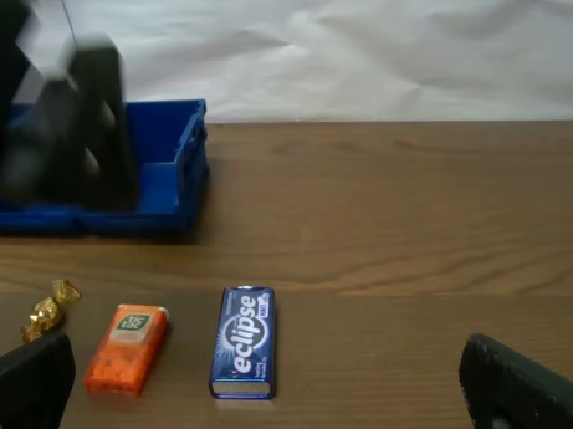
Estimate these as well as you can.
**Question:** Can I get the width of the dark blue mint tin seen at (241, 377)? A rough figure will do. Spell it out.
**Answer:** four centimetres

**Question:** Give me the direct distance from the dark blue mint tin seen at (241, 377) to the blue three-compartment tray seen at (164, 122). A rough figure will do. Spell it out.
**Answer:** thirty-three centimetres

**Question:** How far away does the dark blue mint tin seen at (241, 377) sit from the point where this was shot? A rough figure will do. Spell it out.
**Answer:** twenty-five centimetres

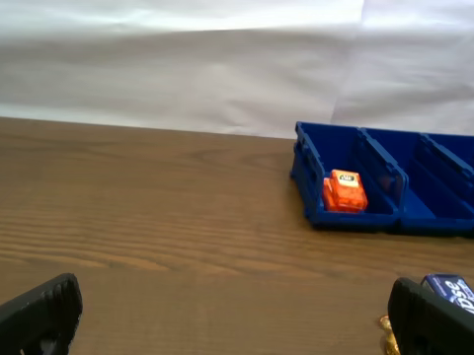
**Question:** Can I get the width of the orange box seen at (348, 195)? A rough figure will do. Spell it out.
**Answer:** four centimetres

**Question:** Give me the direct distance from the blue tray seen at (448, 186) to the orange box seen at (348, 195). A rough figure will do. Spell it out.
**Answer:** fifteen centimetres

**Question:** How far away does the blue tray seen at (448, 186) sit from the point where this was shot? A rough figure will do. Spell it out.
**Answer:** forty-two centimetres

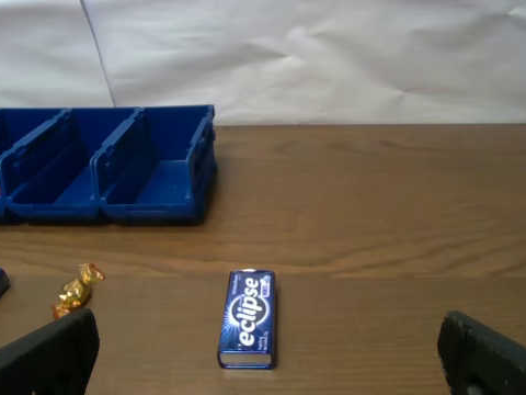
**Question:** Give me the direct distance from the blue three-compartment tray seen at (92, 164) to the dark blue mint tin seen at (246, 346). A rough figure will do. Spell it out.
**Answer:** twenty-four centimetres

**Question:** How far away does the dark blue mint tin seen at (246, 346) sit from the point where this was shot? A rough figure will do. Spell it out.
**Answer:** twenty-five centimetres

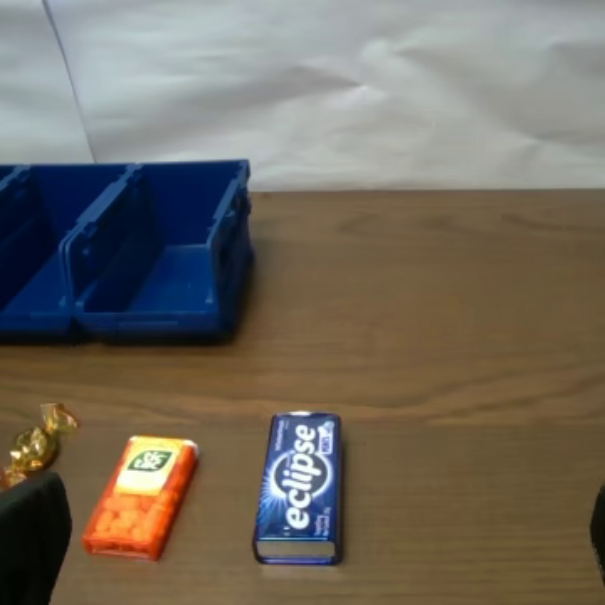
**Question:** Give me the direct distance from the orange pack seen at (131, 520) to the blue pack seen at (296, 531). A rough figure will do. Spell it out.
**Answer:** eight centimetres

**Question:** How far away does the orange pack seen at (131, 520) sit from the point where this was shot? A rough figure will do. Spell it out.
**Answer:** twenty-six centimetres

